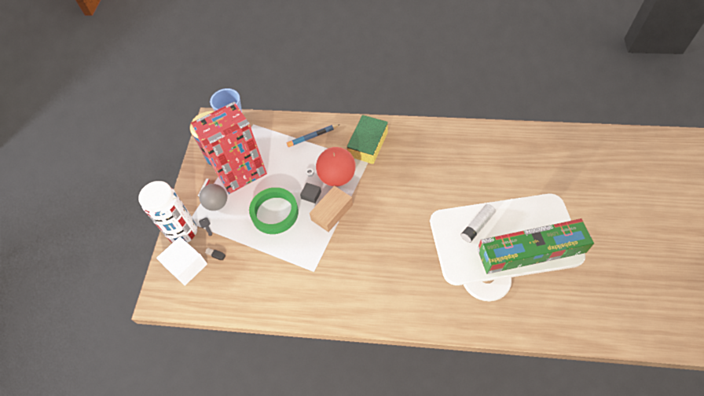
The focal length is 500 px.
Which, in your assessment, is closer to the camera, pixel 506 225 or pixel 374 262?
pixel 506 225

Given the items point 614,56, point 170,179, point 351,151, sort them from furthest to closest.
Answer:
point 614,56, point 170,179, point 351,151

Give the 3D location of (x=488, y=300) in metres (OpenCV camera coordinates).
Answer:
(0.251, 0.189, 0.923)

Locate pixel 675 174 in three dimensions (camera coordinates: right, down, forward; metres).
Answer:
(0.676, -0.050, 1.048)

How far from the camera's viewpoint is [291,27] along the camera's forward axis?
2.52 metres

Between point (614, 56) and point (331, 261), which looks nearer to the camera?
point (331, 261)

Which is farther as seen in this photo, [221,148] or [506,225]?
[221,148]

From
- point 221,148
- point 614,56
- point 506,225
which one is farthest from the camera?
point 614,56

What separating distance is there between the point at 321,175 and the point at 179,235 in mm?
305

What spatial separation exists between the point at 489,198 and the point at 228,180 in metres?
0.54

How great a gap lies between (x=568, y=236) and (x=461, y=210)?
0.17 m

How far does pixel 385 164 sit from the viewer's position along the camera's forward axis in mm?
1098

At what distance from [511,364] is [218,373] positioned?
96.0 cm

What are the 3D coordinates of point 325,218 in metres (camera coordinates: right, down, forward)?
(-0.053, 0.040, 1.000)

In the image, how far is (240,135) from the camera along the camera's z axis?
0.96m

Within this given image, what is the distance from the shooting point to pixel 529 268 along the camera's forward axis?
2.525 ft

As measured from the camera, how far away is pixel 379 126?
1.10 meters

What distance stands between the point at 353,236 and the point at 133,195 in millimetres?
1368

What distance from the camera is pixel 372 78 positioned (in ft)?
7.58

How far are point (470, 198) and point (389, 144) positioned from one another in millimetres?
218

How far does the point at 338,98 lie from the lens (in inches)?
88.85

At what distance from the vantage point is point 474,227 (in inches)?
31.00

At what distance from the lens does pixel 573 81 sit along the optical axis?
223.8 centimetres
